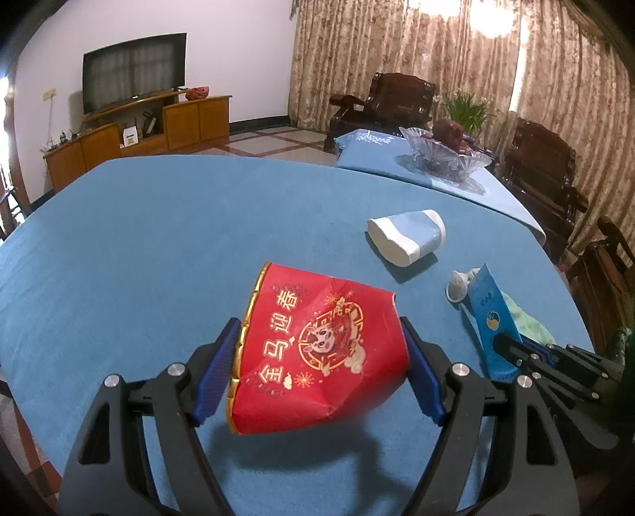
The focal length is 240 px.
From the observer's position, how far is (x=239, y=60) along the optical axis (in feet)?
7.24

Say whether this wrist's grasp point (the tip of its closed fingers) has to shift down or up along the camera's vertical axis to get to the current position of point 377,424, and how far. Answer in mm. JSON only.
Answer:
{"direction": "down", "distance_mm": 75}

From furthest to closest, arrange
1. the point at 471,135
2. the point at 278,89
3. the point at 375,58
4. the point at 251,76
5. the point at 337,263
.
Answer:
the point at 278,89 > the point at 251,76 > the point at 375,58 > the point at 471,135 > the point at 337,263

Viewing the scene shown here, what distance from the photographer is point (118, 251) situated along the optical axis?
0.755ft

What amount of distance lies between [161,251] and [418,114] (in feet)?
8.46

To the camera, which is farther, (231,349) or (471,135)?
(471,135)

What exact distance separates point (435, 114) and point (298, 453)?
2.88 m

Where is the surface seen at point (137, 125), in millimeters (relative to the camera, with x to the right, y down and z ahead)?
(-1856, -1372, 1664)

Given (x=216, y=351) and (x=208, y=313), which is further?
(x=208, y=313)

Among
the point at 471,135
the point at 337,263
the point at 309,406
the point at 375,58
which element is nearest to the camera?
the point at 309,406

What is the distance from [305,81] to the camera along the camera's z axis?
2.88 meters

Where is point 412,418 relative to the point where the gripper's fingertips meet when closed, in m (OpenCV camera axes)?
(0.066, 0.076, 0.005)

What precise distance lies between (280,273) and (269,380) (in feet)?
0.20

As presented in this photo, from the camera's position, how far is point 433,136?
21.45 inches

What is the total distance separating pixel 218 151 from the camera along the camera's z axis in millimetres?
2194

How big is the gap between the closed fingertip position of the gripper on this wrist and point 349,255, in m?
0.14

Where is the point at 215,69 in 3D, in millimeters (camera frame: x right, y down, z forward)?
(-1254, -2291, 2057)

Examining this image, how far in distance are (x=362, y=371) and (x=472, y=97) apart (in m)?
2.28

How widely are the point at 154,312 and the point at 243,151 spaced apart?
239.7cm

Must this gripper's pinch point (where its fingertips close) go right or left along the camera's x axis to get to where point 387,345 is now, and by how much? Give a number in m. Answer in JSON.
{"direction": "right", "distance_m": 0.028}

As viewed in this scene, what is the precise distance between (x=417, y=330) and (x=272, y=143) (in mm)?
2726

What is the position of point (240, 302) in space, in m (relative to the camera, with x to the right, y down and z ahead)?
(-0.069, 0.037, 0.203)

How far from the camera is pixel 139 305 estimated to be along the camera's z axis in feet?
0.59

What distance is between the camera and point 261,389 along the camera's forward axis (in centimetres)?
8.3

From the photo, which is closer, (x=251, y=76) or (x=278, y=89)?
(x=251, y=76)

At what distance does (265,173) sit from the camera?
42.6 cm

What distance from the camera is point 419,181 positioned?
47.8cm
